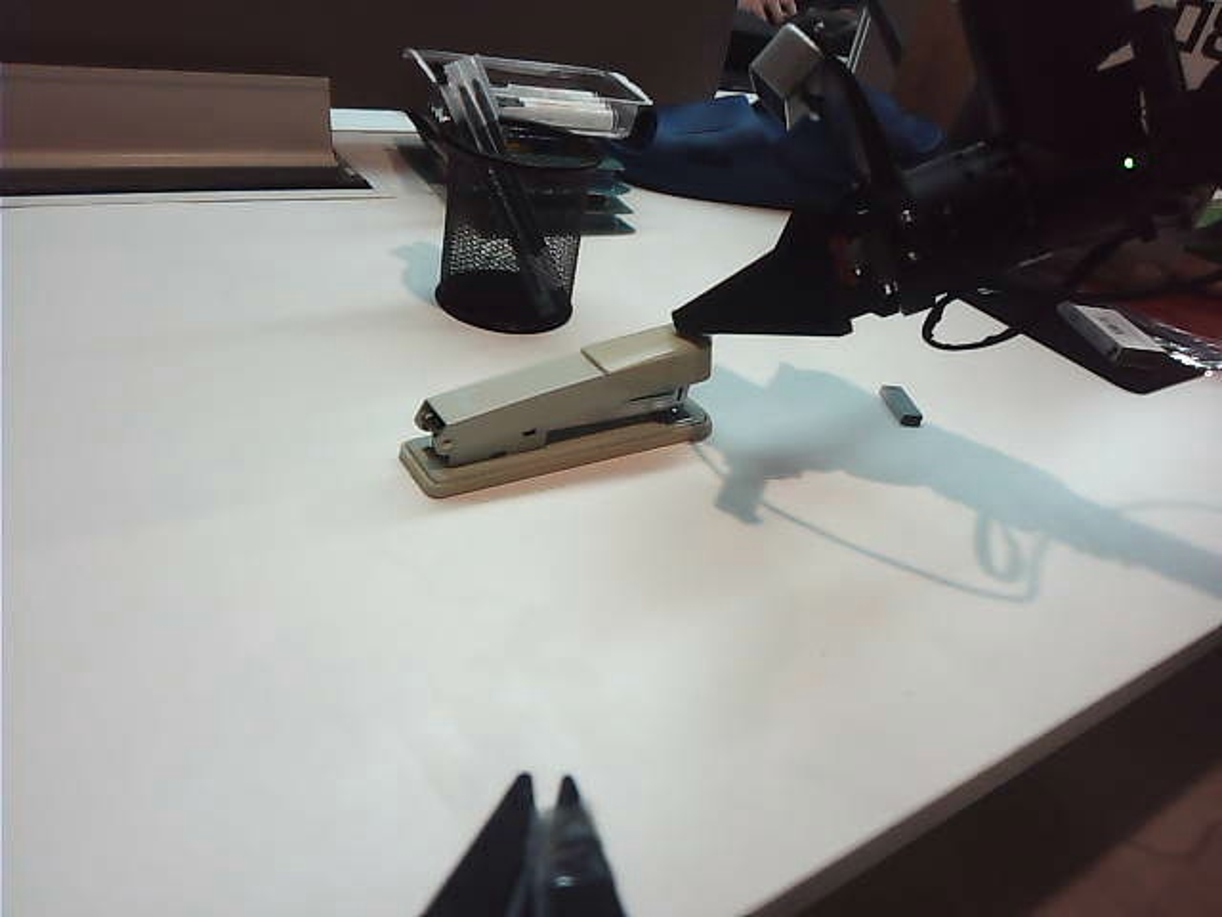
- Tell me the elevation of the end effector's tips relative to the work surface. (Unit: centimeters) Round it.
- 15 centimetres.
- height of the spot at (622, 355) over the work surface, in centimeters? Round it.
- 5 centimetres.
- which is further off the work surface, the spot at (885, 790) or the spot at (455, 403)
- The spot at (455, 403).
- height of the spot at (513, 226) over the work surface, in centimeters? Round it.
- 6 centimetres.
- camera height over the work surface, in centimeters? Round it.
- 23 centimetres.
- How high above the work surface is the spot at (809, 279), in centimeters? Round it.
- 10 centimetres.
